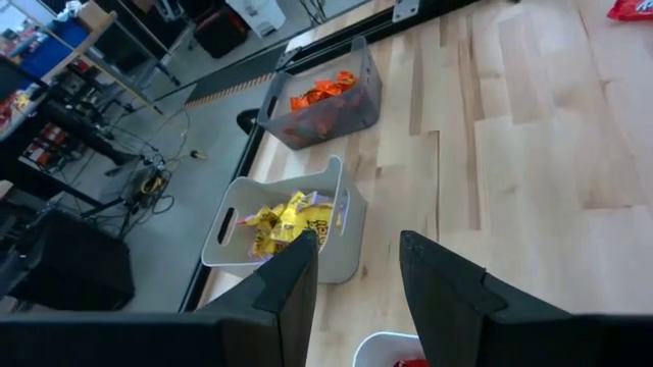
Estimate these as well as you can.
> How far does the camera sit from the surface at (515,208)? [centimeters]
33.1cm
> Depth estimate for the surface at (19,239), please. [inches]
83.8in
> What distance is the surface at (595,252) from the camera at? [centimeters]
27.6cm
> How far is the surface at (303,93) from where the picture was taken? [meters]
0.629m
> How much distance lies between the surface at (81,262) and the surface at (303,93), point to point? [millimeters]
2149mm
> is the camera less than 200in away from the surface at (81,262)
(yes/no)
yes
